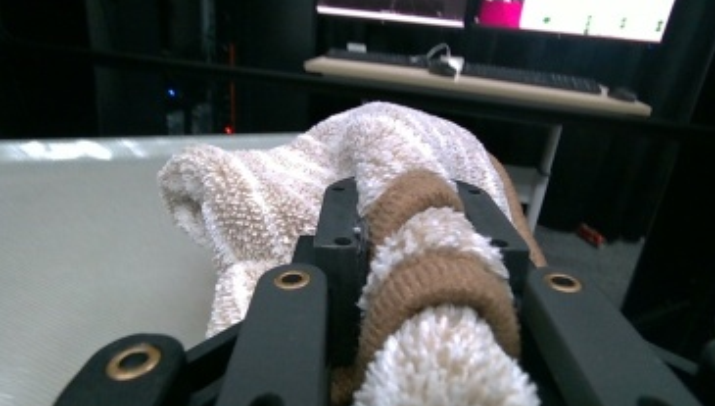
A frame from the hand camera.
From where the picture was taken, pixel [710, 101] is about 97.8 centimetres away.
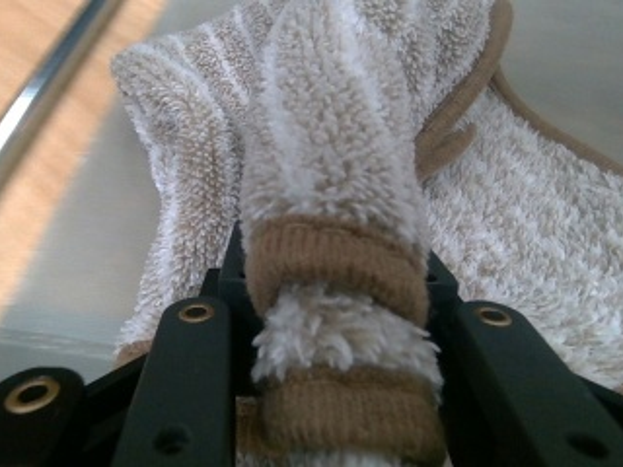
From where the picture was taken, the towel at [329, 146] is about 8.0 centimetres away.
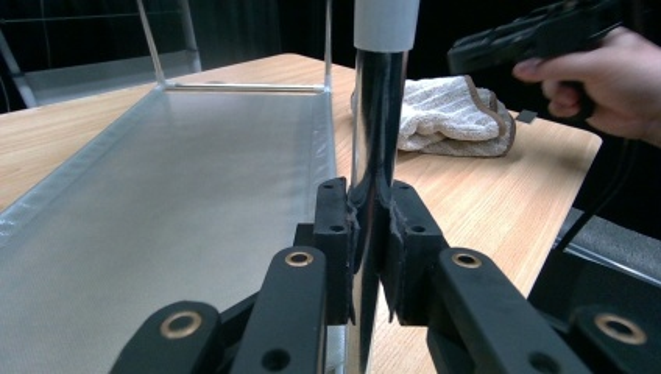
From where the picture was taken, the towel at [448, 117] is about 36.8 centimetres away.
